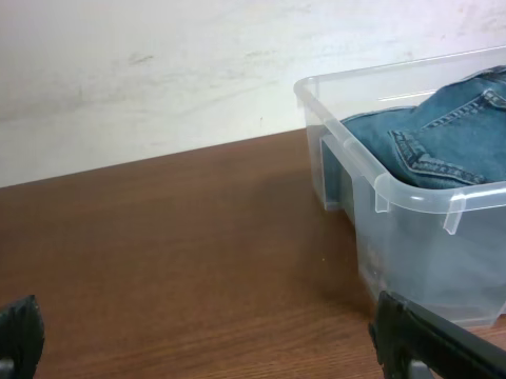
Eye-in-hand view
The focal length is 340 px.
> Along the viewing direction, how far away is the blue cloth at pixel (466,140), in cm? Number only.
29.0
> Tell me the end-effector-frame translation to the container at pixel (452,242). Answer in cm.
right 14.9, down 4.8, forward 10.2
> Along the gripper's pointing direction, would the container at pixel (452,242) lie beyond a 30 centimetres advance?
no
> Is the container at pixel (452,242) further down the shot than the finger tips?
no
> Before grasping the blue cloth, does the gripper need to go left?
no
